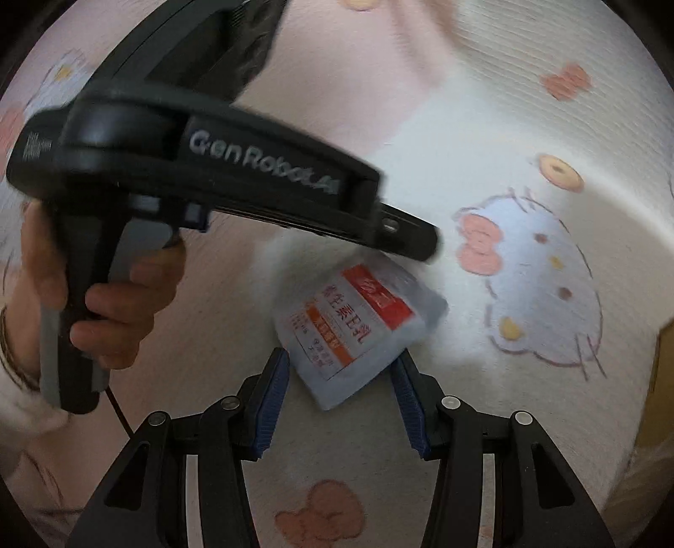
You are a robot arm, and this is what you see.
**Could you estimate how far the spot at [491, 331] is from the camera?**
approximately 4.7 inches

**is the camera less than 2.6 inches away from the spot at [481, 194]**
no

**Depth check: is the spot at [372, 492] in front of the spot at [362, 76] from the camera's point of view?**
yes

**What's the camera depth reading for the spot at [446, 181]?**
approximately 7.2 inches

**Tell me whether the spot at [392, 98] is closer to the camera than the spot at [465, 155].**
no

